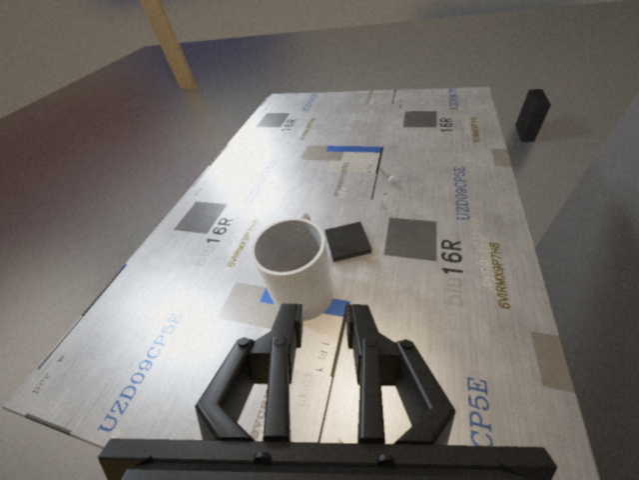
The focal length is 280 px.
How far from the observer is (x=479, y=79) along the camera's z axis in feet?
7.517

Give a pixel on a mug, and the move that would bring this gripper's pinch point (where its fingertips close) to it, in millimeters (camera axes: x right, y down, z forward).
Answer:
(291,254), offset (-37, -24, 188)

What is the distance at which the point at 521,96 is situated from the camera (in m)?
2.019

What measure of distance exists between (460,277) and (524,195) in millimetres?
1361

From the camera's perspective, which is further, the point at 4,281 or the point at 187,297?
the point at 4,281

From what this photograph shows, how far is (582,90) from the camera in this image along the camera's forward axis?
6.436 ft

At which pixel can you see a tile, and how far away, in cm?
(347, 241), 37.8 cm

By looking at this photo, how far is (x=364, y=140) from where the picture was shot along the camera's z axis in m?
0.559

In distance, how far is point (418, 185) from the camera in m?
0.448

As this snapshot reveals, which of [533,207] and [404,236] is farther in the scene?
[533,207]

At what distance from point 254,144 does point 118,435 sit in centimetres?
51.8

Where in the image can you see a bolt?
[389, 178]

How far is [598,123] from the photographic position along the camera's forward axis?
1684 mm

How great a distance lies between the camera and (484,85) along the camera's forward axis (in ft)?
7.247

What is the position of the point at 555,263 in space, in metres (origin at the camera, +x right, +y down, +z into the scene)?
(0.686, 0.068, 0.825)

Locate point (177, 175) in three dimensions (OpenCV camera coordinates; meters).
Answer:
(-0.967, -0.438, 1.929)

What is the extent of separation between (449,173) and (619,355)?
1.711ft

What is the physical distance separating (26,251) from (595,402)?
2.473 m

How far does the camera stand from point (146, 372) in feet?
1.001

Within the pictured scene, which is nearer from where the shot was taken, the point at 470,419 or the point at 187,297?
the point at 470,419
